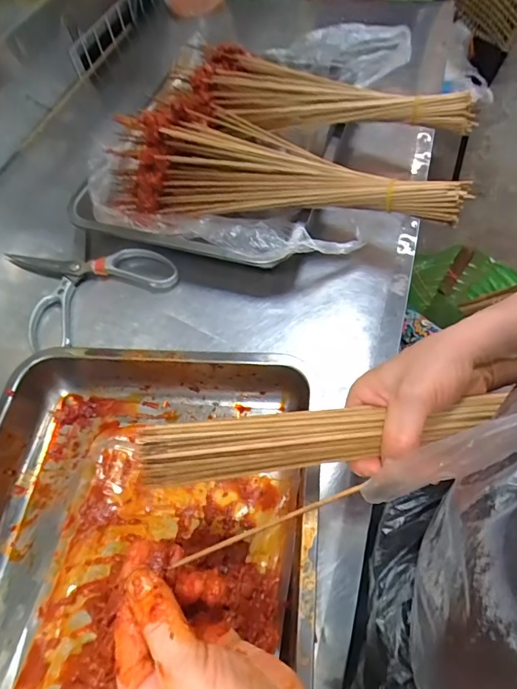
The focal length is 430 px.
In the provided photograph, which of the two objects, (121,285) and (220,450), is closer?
(220,450)

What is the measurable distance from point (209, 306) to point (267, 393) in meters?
0.141

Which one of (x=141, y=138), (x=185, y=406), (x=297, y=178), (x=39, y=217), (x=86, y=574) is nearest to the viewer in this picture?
(x=86, y=574)

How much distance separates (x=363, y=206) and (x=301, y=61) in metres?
0.358

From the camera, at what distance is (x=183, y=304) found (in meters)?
0.494

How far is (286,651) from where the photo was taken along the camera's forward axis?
290mm

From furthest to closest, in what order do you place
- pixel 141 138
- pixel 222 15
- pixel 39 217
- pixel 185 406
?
pixel 222 15 → pixel 39 217 → pixel 141 138 → pixel 185 406

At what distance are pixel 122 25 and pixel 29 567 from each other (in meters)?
0.965

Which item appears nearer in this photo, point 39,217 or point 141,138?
point 141,138

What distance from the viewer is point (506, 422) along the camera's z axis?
19.2 centimetres

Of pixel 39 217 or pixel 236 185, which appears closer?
pixel 236 185

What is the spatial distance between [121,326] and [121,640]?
1.076ft

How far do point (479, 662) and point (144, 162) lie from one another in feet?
1.674

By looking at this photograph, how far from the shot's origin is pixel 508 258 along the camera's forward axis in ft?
4.686

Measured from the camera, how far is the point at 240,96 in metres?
0.578

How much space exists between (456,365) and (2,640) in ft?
1.298

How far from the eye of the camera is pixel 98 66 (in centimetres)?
80.7

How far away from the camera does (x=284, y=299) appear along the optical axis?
479 mm

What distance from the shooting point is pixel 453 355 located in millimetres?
281

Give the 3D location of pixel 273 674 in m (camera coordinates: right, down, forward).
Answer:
(0.007, 0.164, 0.215)

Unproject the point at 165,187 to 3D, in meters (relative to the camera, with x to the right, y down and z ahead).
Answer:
(-0.109, -0.183, 0.505)

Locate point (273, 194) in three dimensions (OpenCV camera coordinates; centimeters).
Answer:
(1.7, -16.5, 47.2)

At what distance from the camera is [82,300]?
506mm
